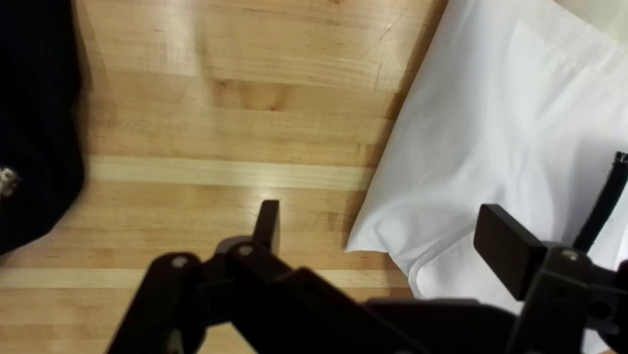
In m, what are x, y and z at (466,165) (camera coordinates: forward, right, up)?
(0.289, 0.122, 0.009)

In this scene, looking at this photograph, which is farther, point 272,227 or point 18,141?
point 18,141

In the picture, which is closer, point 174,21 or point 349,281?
point 174,21

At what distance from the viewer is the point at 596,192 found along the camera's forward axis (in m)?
0.285

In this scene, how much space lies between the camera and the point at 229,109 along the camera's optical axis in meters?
0.321

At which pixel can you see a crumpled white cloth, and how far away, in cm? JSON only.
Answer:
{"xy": [471, 147], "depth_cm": 28.8}

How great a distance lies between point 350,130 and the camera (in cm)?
34.2

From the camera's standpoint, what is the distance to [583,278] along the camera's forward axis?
10.3 cm

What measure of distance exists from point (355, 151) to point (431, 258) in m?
0.128

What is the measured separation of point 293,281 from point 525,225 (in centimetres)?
27.5

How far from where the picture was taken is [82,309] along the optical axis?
0.394 meters

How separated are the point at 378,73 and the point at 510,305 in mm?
246

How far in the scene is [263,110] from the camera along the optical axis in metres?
0.325

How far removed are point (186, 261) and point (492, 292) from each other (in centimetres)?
31.4

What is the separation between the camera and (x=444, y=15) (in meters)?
0.288

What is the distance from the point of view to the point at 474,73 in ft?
0.912

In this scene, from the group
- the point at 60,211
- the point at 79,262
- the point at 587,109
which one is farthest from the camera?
the point at 79,262

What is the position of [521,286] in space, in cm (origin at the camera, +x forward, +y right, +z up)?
(12.9, 7.4, -3.9)
